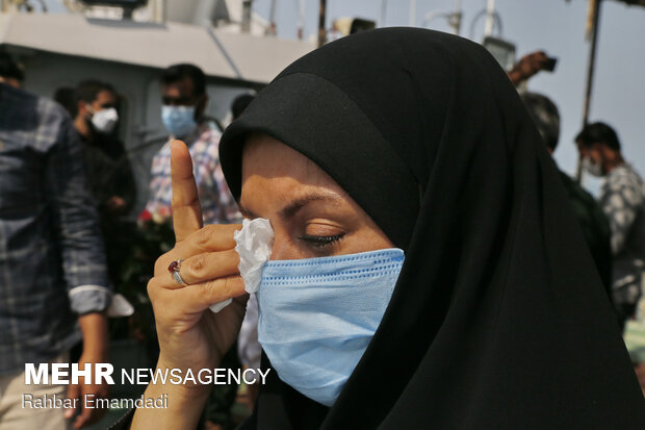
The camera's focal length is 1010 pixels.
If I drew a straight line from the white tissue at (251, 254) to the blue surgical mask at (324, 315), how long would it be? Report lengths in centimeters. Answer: 8.0 cm
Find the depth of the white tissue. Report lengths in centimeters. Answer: 83.4 cm
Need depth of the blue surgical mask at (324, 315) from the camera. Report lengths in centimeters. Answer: 84.6 cm
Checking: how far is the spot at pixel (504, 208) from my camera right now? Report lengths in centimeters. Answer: 79.2 cm
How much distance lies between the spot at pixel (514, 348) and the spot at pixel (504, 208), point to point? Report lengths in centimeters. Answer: 11.4 cm
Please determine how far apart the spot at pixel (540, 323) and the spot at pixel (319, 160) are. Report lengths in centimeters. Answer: 21.2 cm
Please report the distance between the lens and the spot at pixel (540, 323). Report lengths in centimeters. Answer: 75.1 cm
